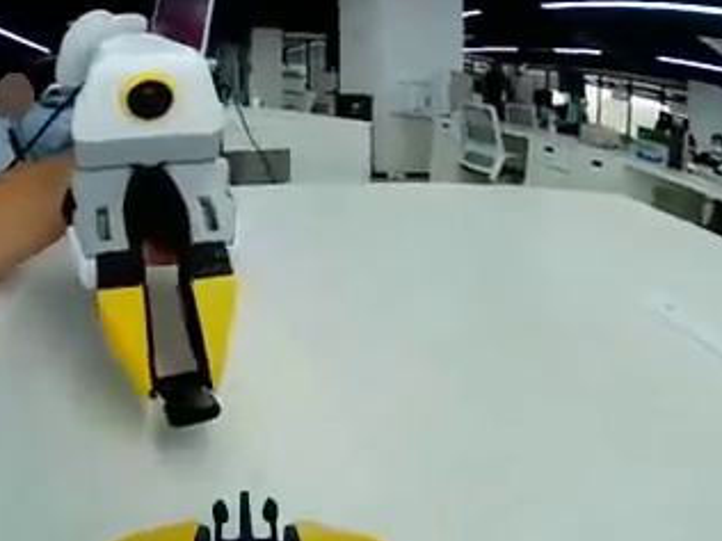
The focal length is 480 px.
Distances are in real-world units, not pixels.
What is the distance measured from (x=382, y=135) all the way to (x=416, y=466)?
4768mm

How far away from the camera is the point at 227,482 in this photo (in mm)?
162

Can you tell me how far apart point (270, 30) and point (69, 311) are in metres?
5.897

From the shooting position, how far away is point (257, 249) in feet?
1.354

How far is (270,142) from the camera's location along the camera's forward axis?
2.063 meters

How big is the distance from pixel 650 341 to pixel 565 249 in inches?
7.81

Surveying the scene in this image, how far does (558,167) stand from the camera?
286.4 cm

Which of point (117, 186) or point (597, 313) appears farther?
point (597, 313)

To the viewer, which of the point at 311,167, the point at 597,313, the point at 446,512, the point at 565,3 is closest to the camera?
the point at 446,512

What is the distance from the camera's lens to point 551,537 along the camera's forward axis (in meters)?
0.148

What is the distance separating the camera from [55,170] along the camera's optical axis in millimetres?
287

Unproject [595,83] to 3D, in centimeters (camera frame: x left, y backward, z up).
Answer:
(-277.0, -472.8, 213.4)

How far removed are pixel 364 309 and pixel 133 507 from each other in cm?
19.7

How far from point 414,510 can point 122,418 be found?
133 millimetres

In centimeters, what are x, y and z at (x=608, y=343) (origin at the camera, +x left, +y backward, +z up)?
(-17.1, -29.2, -4.3)

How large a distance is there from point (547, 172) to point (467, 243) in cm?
280.7

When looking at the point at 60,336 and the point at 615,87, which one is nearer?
the point at 60,336

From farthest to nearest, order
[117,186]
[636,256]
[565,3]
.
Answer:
[565,3]
[636,256]
[117,186]

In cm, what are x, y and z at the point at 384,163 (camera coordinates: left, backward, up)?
(-27.0, -481.2, 108.7)

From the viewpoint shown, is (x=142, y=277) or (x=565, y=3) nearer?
(x=142, y=277)

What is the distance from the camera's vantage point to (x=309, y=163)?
7.028ft

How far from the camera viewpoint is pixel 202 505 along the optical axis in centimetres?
15.0

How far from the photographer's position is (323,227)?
49.3 centimetres
